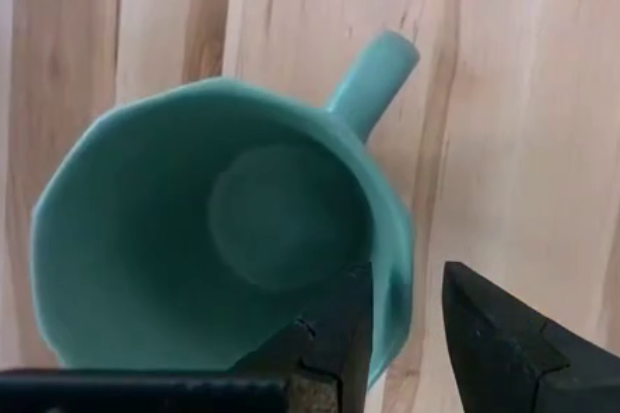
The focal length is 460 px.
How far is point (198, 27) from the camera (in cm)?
18.9
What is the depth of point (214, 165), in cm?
17.3
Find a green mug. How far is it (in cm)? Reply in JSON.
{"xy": [219, 198], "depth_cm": 18.5}
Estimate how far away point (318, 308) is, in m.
0.078
